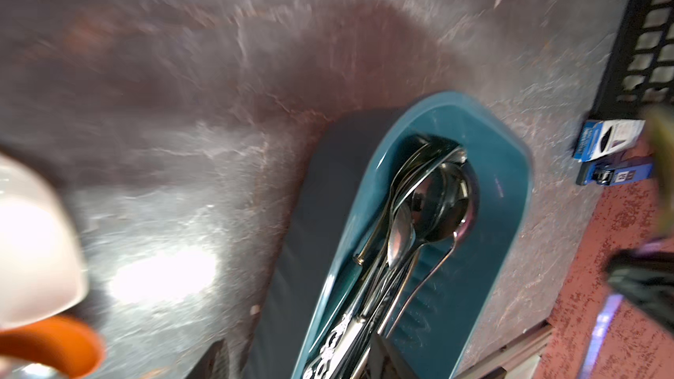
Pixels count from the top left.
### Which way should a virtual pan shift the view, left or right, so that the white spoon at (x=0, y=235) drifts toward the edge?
right

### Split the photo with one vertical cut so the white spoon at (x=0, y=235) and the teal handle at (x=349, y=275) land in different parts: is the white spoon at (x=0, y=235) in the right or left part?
left

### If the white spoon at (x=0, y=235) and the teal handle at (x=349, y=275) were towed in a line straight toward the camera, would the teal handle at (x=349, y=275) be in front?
no

